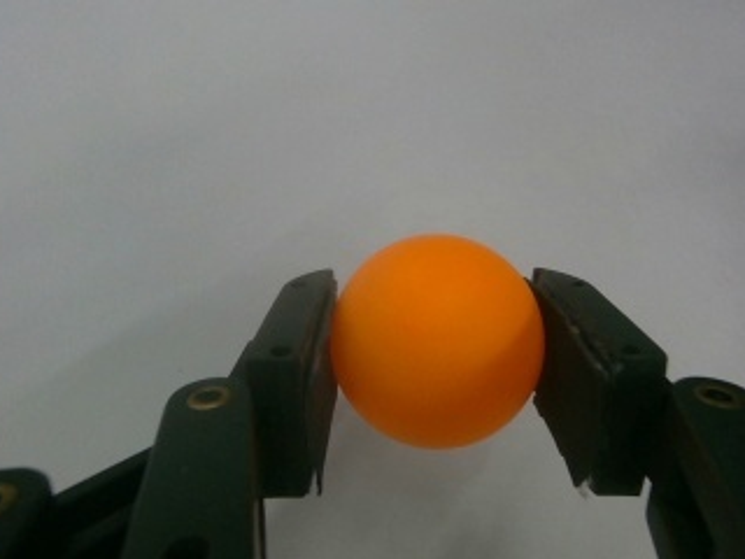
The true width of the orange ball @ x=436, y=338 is 3.4 cm.
